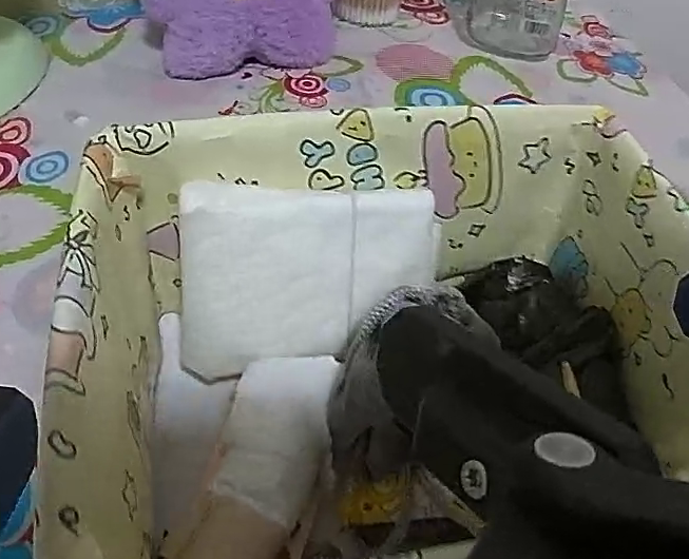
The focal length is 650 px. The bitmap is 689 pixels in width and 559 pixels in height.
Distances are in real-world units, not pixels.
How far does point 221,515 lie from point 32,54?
368 mm

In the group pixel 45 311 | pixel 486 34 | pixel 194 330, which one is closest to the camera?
pixel 194 330

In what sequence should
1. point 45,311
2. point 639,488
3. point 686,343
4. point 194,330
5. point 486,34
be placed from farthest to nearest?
1. point 486,34
2. point 45,311
3. point 194,330
4. point 686,343
5. point 639,488

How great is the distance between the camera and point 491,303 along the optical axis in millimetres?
245

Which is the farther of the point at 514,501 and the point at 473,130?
the point at 473,130

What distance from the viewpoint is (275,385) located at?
0.691ft

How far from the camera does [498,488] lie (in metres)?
0.074

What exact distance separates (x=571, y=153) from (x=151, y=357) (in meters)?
0.181

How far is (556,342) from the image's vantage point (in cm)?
22.6

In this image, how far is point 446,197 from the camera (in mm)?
244

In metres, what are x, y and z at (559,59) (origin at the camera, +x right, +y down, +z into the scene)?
(0.176, -0.171, 0.479)

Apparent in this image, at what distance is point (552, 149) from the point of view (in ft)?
0.793

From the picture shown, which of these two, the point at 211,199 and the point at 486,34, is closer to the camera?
the point at 211,199

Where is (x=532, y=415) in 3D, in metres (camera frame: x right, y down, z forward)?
(0.025, 0.018, 0.083)

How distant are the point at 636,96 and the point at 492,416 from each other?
44.6 centimetres

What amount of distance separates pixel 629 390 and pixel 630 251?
0.051 metres

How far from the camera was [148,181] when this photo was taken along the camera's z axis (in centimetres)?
21.2

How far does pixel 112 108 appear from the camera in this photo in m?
0.381

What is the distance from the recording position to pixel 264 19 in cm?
39.3

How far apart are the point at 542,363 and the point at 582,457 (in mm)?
160

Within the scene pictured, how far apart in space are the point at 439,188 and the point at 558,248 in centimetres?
6.7

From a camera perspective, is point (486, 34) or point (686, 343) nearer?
point (686, 343)

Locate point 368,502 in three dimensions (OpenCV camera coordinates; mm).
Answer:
(9, 70, 196)
